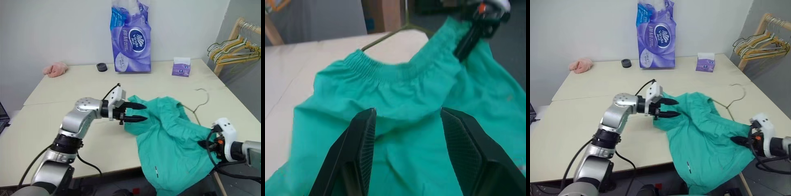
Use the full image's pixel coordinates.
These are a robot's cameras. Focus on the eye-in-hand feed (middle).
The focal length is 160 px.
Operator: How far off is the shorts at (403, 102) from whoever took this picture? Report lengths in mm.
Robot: 213
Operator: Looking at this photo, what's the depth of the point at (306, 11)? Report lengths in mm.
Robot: 674
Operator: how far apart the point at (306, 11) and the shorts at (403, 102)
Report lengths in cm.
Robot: 71.4
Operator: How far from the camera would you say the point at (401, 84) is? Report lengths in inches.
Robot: 9.1
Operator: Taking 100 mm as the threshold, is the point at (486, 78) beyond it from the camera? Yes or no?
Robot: yes
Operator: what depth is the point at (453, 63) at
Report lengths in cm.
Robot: 22.9
